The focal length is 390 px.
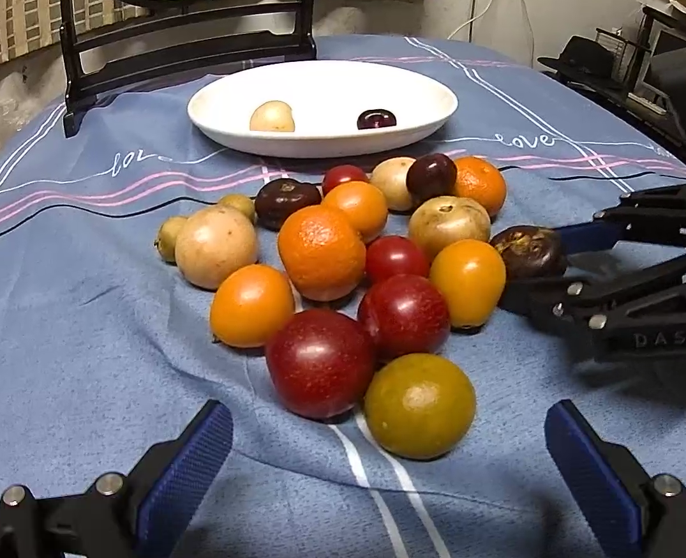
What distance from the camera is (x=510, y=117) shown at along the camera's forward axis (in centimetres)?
38.9

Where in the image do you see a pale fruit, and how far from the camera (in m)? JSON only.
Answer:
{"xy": [273, 116], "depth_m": 0.285}

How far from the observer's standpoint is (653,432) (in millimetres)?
124

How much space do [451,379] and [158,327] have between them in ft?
0.42

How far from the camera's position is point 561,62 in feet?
3.52

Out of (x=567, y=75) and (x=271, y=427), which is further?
(x=567, y=75)

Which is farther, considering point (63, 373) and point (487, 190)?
point (487, 190)

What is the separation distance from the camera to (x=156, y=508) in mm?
66

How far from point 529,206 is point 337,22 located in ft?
3.50

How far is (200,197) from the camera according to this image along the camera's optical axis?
0.855 feet

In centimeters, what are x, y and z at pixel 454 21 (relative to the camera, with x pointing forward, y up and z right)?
(107.1, 86.8, 34.4)

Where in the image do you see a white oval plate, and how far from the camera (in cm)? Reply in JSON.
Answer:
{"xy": [323, 140], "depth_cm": 25.8}

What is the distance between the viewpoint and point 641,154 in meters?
0.36

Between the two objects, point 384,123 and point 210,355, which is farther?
point 384,123

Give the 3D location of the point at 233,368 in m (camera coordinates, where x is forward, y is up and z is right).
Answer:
(0.159, -0.037, -0.047)

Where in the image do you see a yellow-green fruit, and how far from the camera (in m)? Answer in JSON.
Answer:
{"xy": [420, 405], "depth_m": 0.121}

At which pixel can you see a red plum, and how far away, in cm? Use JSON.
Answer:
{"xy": [320, 363], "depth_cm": 13.2}

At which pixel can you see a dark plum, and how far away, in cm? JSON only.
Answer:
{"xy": [376, 118], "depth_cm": 29.6}

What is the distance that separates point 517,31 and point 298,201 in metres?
1.40

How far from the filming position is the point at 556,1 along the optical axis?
1.04 m

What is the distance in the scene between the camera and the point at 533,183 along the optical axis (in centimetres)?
27.5

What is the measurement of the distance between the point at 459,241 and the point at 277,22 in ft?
3.67
